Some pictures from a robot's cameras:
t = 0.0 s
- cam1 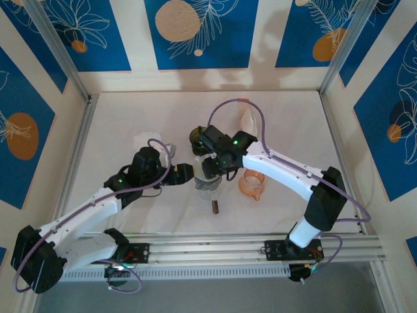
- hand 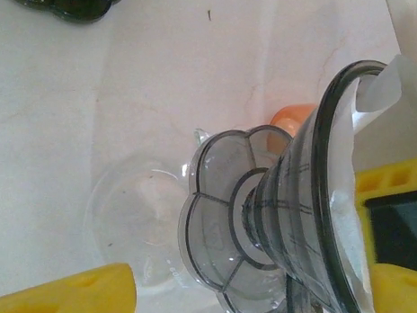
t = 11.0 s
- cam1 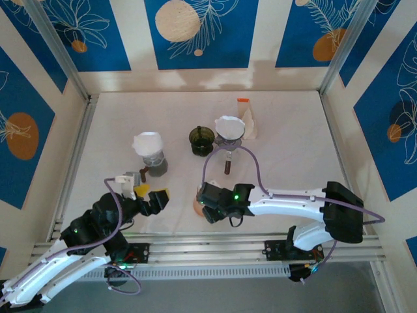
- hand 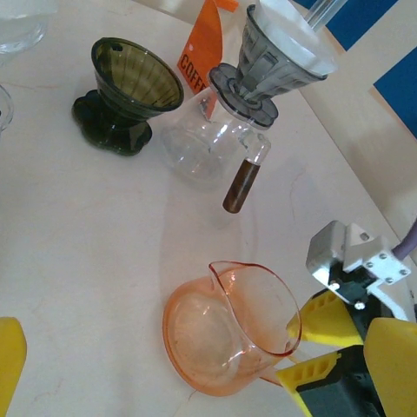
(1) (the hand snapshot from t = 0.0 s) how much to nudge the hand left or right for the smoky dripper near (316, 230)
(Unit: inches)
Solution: About 0.7 inches to the right.
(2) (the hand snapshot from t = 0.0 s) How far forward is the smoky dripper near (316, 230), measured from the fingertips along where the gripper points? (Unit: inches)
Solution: That'd be 0.2 inches.
